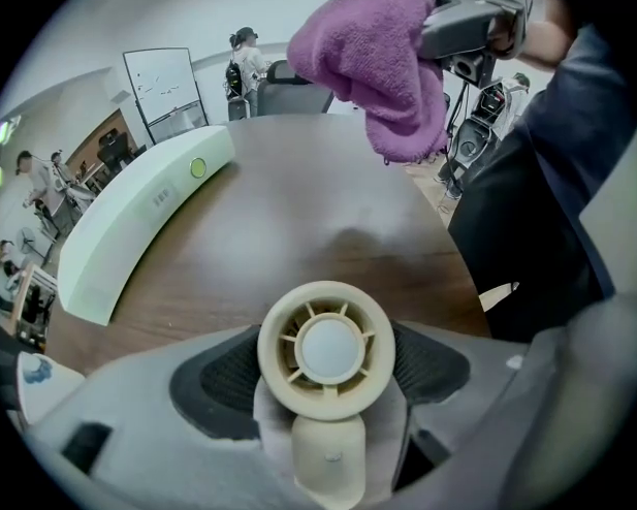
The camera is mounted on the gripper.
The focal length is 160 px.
Report the depth value at pixel (x=344, y=355). Answer: Roughly 6.4 centimetres.
Report the depth value at pixel (x=247, y=317). Answer: Roughly 11.4 centimetres.
Report the depth value at the small cream fan at (x=325, y=349). Answer: Roughly 6.5 centimetres.
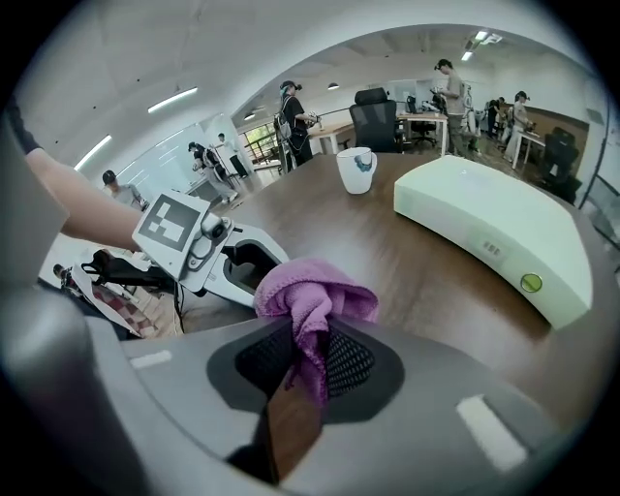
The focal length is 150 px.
Report the depth value at the purple cloth at (x=312, y=292). Answer: Roughly 10.0 centimetres.
Report the depth value at pixel (x=429, y=221). Answer: Roughly 18.9 centimetres.
Report the depth value at pixel (x=275, y=107). Answer: Roughly 370.3 centimetres.
